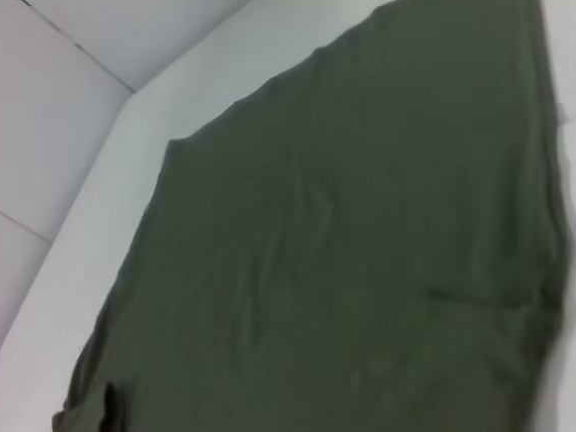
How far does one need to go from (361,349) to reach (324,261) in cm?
9.4

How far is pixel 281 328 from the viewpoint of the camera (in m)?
0.447

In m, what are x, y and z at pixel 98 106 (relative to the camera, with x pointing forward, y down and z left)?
(1.190, -0.212, 0.367)

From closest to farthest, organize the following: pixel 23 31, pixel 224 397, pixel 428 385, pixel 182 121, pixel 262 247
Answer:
pixel 428 385 < pixel 224 397 < pixel 262 247 < pixel 182 121 < pixel 23 31

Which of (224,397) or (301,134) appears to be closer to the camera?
(224,397)

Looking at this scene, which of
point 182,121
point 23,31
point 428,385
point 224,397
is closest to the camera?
point 428,385

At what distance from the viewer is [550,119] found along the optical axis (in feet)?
1.244

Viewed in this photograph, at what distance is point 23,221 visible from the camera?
1018 mm

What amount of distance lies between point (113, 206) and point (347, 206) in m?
0.530

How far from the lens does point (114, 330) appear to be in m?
0.647

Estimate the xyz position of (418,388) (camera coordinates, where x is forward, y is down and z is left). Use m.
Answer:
(0.329, 0.092, -0.070)

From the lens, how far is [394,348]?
358 mm

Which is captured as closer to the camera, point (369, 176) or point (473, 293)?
point (473, 293)

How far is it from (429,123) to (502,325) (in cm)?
19.6

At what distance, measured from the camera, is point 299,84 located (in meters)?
0.683

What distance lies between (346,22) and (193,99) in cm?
32.6

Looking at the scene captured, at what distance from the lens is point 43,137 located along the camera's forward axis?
1.086 m

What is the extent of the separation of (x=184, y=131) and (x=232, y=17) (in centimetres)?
27.6

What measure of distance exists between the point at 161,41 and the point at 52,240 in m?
0.411

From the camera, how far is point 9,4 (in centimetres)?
111.1

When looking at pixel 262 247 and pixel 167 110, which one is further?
pixel 167 110

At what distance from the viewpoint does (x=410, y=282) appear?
0.380 meters

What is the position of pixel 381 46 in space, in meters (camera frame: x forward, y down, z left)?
(0.592, -0.163, -0.090)
